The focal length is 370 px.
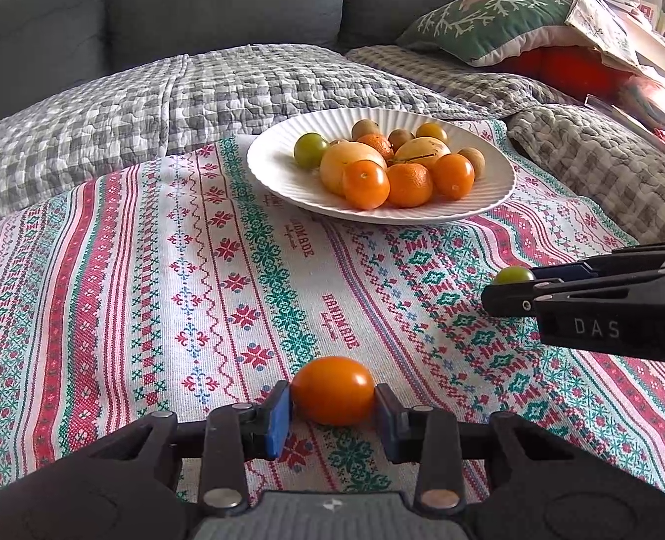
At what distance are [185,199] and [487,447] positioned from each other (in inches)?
10.39

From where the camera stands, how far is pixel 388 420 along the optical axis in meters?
0.11

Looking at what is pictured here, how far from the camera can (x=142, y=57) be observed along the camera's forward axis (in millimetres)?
664

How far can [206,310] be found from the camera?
199 millimetres

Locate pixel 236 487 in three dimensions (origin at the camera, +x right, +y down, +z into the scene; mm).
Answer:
(-19, 42, 60)

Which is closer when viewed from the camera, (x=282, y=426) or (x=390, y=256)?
(x=282, y=426)

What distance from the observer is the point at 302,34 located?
0.73 m

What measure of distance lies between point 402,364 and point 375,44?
86.1 cm

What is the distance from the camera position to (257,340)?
18.7cm

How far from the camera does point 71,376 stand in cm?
15.9

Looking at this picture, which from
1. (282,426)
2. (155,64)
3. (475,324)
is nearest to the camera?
(282,426)

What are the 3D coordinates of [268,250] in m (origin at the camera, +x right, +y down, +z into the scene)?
(-0.040, -0.013, 0.232)

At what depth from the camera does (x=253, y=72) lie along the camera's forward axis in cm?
42.6

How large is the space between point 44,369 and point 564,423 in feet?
0.94

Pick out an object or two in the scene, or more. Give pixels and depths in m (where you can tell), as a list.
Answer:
- orange tomato (333,390): 0.136 m
- green tomato (514,275)

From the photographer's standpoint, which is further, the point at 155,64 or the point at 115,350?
the point at 155,64

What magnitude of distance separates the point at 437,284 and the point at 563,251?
0.413ft

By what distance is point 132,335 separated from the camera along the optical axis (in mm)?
179
